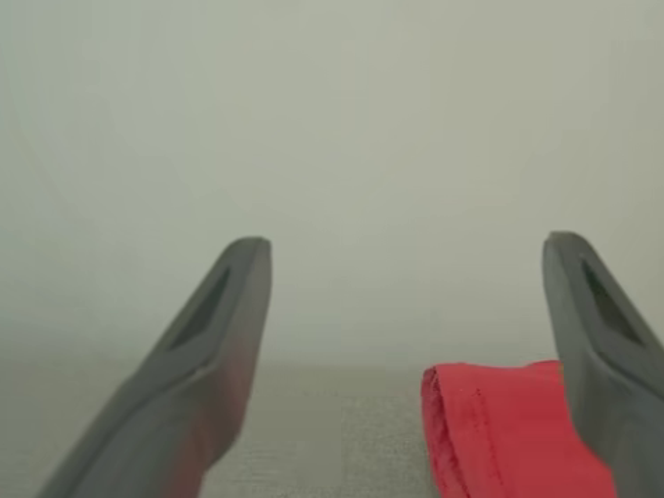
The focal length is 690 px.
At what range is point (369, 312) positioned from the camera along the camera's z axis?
583 mm

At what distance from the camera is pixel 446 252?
0.556 metres

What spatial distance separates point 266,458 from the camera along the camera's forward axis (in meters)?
0.360

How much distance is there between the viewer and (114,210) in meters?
0.572

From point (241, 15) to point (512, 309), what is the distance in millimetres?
318

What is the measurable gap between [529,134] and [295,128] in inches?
7.12

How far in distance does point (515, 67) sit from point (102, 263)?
369mm

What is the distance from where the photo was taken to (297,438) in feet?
1.232

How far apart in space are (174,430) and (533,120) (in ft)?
1.568

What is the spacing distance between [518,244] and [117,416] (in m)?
0.499

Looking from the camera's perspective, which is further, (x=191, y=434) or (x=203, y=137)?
(x=203, y=137)

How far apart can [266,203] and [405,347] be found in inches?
6.76

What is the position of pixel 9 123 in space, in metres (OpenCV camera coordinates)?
(-0.245, -0.097, 0.555)

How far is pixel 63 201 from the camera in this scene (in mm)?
574

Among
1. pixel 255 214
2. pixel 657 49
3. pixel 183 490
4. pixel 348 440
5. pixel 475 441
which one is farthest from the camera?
pixel 255 214

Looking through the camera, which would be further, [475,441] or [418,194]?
[418,194]

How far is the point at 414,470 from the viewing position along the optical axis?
34.8cm

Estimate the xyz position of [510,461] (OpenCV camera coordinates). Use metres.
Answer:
(0.074, 0.088, 0.276)

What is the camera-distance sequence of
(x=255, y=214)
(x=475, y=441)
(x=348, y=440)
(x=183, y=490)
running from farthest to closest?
(x=255, y=214)
(x=348, y=440)
(x=475, y=441)
(x=183, y=490)

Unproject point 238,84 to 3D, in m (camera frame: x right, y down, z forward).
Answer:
(-0.069, -0.124, 0.524)

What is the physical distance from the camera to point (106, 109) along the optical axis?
1.779 feet

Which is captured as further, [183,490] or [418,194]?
[418,194]

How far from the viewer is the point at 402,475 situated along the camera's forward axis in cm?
34.6
